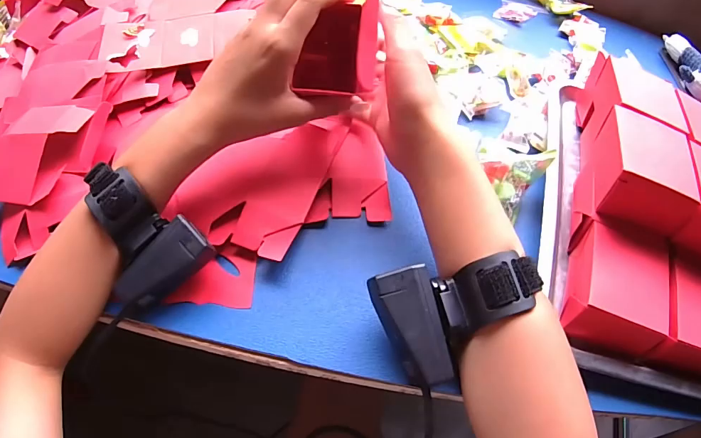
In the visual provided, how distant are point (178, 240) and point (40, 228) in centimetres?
15.5

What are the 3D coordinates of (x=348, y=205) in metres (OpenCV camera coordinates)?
(-0.001, -0.010, 0.331)

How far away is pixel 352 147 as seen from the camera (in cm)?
36.0

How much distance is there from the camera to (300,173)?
33.0 cm

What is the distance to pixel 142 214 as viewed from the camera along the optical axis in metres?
0.262

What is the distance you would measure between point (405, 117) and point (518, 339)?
0.149m

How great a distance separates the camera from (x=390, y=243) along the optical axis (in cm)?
31.9

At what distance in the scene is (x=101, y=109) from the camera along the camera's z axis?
335 millimetres

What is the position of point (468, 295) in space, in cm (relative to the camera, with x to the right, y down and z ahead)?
(6.6, 4.2, 23.6)

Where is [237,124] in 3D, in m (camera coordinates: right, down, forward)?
(-0.072, -0.062, 0.274)

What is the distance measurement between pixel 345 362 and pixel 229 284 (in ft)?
0.317

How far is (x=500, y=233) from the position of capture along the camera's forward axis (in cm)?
24.1

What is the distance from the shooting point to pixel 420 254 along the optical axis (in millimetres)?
315

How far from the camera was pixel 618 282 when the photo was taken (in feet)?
0.790

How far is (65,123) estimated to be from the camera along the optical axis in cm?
32.4
